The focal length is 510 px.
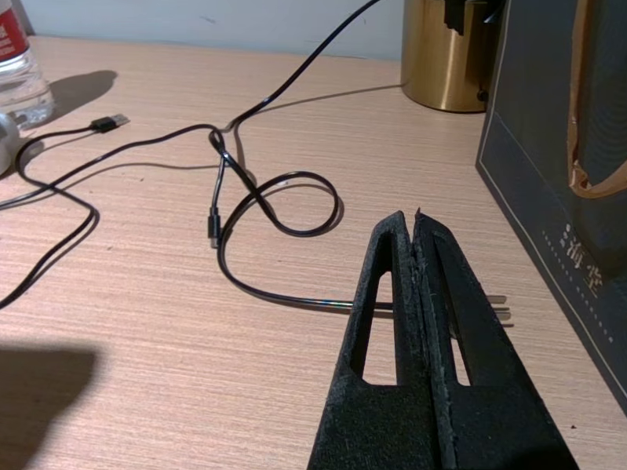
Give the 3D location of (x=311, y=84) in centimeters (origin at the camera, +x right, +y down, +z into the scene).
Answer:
(0.0, -16.6, 56.6)

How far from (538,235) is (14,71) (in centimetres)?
46.3

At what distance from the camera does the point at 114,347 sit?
1.004 feet

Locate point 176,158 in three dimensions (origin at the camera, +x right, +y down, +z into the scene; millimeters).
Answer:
(-118, -66, 459)

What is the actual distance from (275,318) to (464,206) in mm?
183

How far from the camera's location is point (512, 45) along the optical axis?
33.8 centimetres

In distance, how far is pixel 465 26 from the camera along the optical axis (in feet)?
1.476

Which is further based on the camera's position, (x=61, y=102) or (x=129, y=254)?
(x=61, y=102)

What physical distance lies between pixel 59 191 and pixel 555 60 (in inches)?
14.87

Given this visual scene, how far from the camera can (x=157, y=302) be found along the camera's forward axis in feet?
1.090

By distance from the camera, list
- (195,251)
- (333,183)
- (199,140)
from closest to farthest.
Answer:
1. (195,251)
2. (333,183)
3. (199,140)

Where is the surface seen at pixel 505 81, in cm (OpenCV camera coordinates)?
(14.0, -11.2, 35.7)

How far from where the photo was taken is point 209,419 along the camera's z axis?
0.267 meters

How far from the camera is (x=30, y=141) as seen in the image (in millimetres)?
484

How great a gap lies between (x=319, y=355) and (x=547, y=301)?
0.158 m

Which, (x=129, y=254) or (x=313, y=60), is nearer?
(x=129, y=254)

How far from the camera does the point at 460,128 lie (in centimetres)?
48.9

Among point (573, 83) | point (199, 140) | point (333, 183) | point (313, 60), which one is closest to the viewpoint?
point (573, 83)

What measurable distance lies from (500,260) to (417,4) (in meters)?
0.270

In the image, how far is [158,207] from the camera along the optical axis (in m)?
0.409

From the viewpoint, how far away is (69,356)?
0.994 ft

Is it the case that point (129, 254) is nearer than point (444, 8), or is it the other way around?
point (129, 254)

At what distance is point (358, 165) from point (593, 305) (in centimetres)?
22.9
